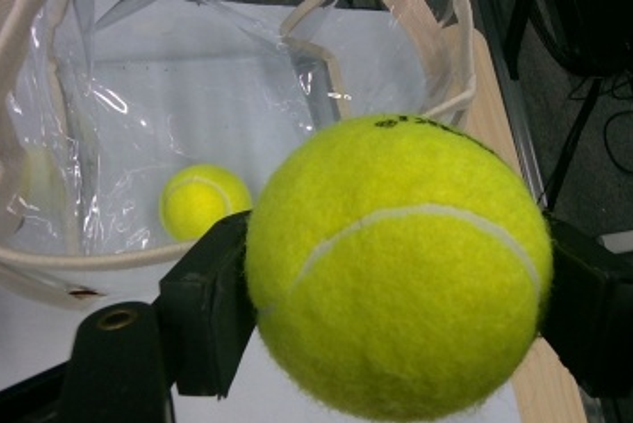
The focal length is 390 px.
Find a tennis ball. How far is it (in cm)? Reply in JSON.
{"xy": [400, 243], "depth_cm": 6.3}
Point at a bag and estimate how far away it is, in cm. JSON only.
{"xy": [129, 91], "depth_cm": 33.5}
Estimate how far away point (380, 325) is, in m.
0.063
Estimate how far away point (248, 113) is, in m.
0.363
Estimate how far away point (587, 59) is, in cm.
138.9
